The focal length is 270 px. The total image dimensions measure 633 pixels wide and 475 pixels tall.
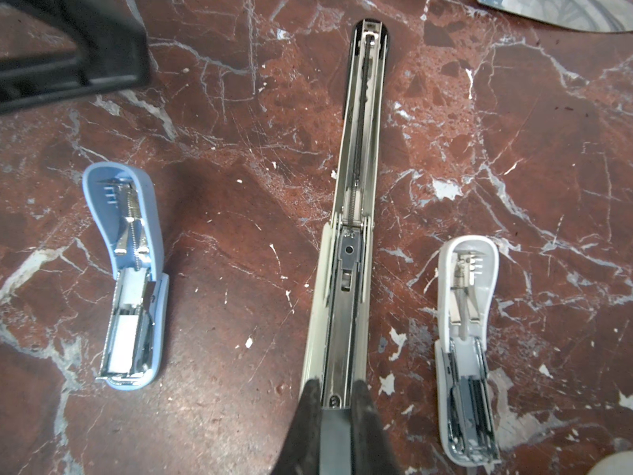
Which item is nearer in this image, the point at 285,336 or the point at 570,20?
the point at 285,336

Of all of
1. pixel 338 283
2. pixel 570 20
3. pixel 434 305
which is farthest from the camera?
pixel 570 20

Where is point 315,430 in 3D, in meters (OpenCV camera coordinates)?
(0.000, 0.047, 0.069)

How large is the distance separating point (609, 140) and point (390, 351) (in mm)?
225

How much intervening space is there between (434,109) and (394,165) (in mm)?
57

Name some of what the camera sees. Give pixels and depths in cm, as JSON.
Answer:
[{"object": "blue stapler", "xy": [130, 280], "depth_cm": 15.3}, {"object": "white stapler", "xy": [468, 341], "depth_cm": 14.1}, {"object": "long stapler", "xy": [356, 206], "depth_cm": 15.3}]

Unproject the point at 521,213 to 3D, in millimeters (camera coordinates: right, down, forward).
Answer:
(142, -16, 176)

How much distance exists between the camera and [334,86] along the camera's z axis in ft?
0.672

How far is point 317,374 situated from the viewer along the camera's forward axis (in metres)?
0.135

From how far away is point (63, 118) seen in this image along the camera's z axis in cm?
20.0

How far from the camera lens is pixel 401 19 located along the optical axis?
222mm

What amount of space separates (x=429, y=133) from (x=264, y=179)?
124mm

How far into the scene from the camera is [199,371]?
0.509 ft

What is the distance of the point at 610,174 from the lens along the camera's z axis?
183 mm

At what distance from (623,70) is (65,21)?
0.351 m

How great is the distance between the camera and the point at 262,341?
15.8 cm

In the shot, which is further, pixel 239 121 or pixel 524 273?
pixel 239 121

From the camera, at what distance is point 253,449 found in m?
0.144
